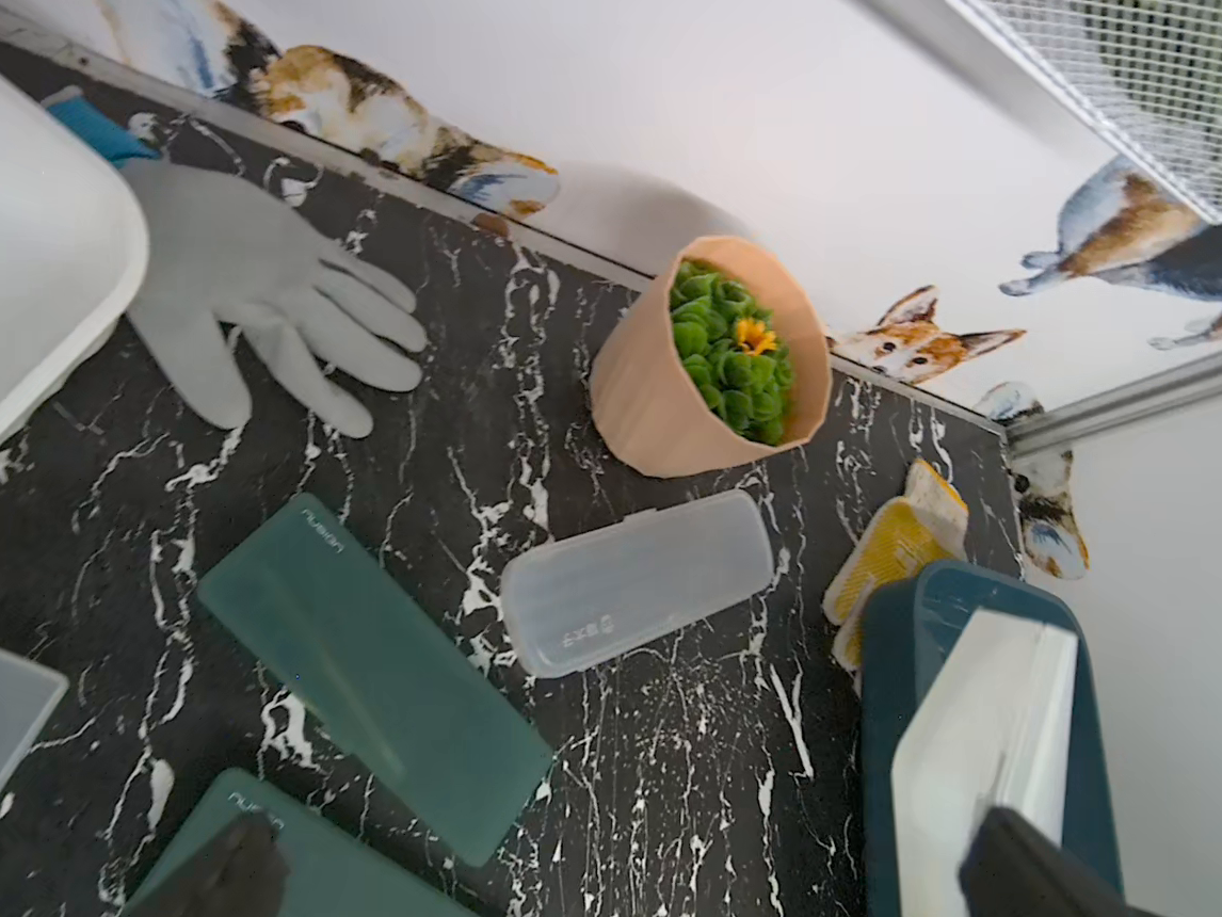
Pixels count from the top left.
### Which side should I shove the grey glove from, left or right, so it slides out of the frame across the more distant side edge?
left

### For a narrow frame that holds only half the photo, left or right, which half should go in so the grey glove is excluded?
right

